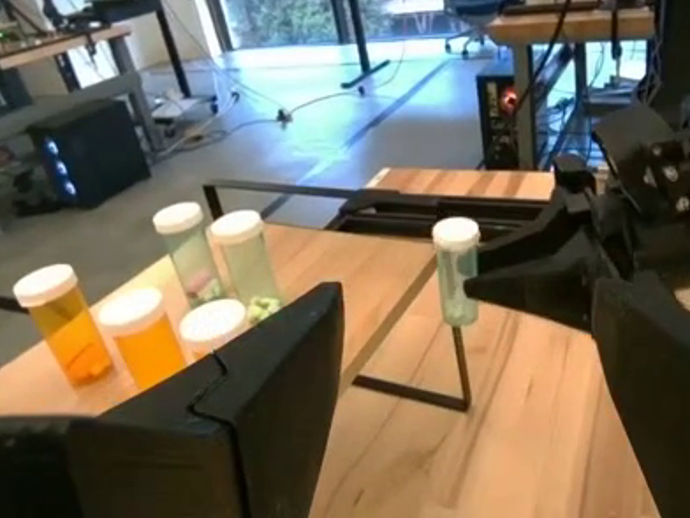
how long the small orange bottle at pixel (46,291) is? Give it in millimeters. No need to be exact.
Answer: 64mm
Range to the small orange bottle at pixel (46,291)? Give it in millimeters. No need to be exact.
Answer: 279mm
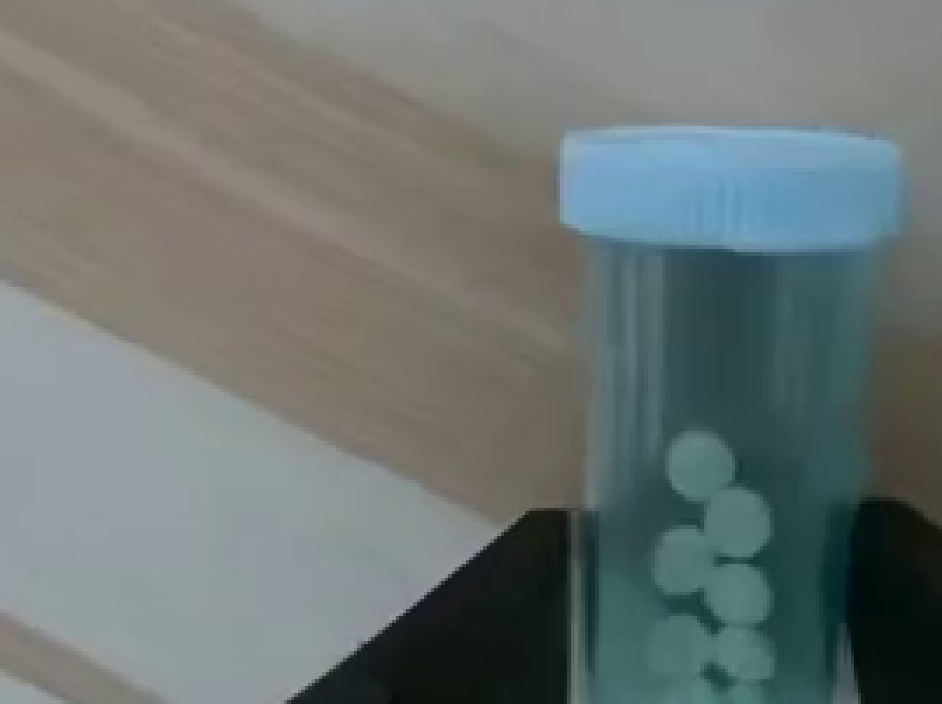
how long the white cap is? Give it in millimeters. No need to be exact.
Answer: 27mm
Range to the white cap? Give it in millimeters. No need to be exact.
Answer: 87mm
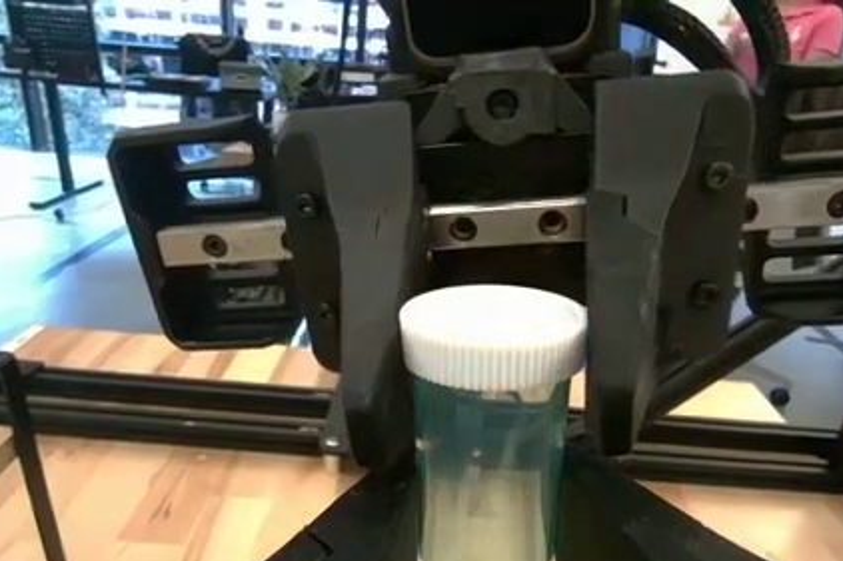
Range to the white cap? Give it in millimeters. No need to be exact.
Answer: 84mm
